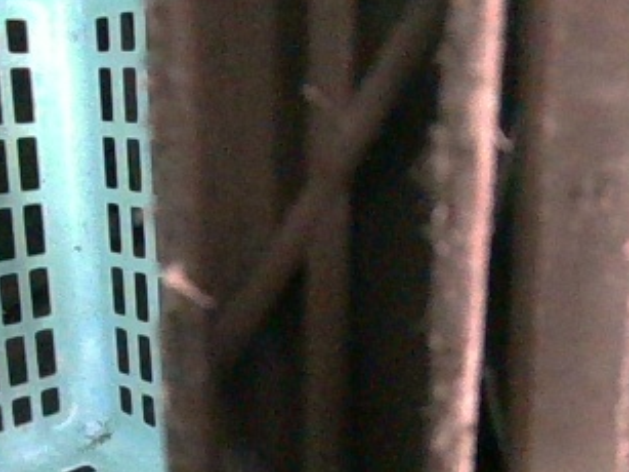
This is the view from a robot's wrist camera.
the spot at (105, 95) distance to camera (centimeters) = 33.4
range to the spot at (78, 122) (centimeters) = 34.0
estimated 3D distance, the spot at (11, 390) to the spot at (78, 122) (centimeters) = 11.9
the spot at (31, 339)/the spot at (173, 278) closer to camera = spot at (173, 278)
camera depth of the spot at (7, 337) (centimeters) = 34.1
distance camera to the spot at (56, 66) (centimeters) = 33.3
